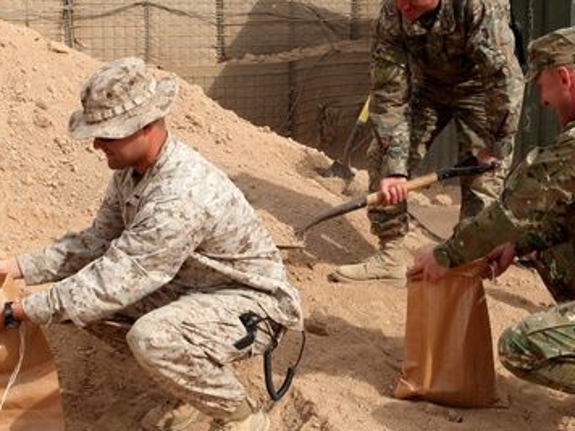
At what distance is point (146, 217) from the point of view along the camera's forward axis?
386 cm

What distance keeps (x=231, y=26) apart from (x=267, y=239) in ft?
16.3

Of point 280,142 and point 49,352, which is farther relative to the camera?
point 280,142

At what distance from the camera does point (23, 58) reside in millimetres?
6962

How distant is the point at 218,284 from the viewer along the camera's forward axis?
4.19 metres

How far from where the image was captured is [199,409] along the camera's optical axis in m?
4.23

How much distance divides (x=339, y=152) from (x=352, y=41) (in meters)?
0.90

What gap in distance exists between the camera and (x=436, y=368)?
15.1ft

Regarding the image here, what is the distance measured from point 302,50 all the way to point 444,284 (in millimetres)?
5018

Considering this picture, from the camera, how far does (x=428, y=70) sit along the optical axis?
611cm

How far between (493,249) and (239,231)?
2.95 feet

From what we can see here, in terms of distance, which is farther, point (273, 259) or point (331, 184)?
point (331, 184)

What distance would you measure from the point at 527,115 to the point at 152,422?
12.7ft

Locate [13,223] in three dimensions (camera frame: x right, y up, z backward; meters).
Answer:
(-1.33, -0.04, -5.94)

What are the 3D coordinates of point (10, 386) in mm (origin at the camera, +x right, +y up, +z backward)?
(-953, -588, -4207)

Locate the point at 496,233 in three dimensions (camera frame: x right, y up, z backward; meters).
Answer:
(0.71, -0.06, -4.17)

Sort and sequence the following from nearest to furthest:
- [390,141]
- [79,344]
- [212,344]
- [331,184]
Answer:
[212,344] < [79,344] < [390,141] < [331,184]

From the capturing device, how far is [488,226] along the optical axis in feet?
13.7

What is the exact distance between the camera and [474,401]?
4609mm

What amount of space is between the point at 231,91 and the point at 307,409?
15.5ft

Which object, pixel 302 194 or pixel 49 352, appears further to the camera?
pixel 302 194

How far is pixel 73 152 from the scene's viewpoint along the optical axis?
6.43m

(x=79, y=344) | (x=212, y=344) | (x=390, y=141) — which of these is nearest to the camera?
(x=212, y=344)
